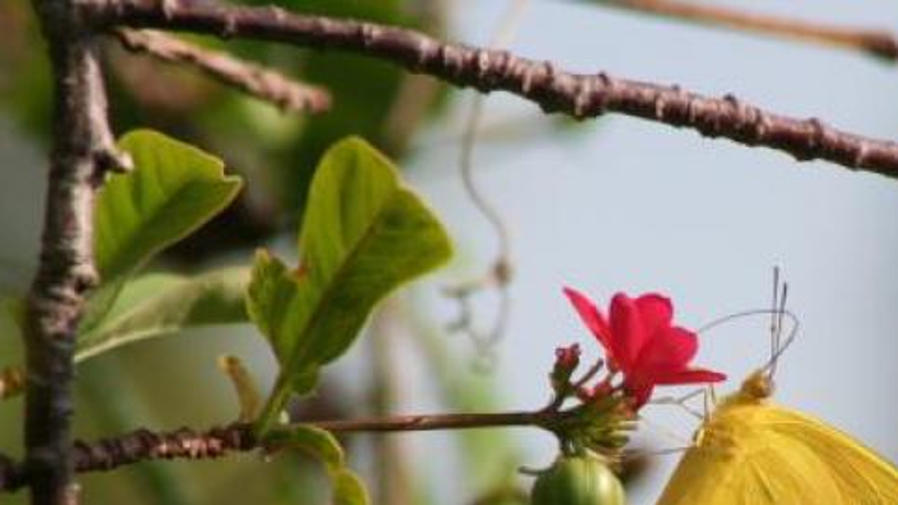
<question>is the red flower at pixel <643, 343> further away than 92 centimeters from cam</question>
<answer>no</answer>
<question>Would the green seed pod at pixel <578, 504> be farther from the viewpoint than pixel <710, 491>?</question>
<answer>no</answer>
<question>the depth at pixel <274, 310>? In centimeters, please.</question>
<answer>Somewhere near 34.2 centimeters.</answer>
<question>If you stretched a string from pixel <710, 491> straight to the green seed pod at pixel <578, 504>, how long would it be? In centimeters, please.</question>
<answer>Close to 9.9 centimeters.</answer>
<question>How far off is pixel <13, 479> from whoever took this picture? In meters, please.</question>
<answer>Close to 0.305 meters.</answer>
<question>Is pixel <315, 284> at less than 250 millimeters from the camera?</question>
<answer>no</answer>
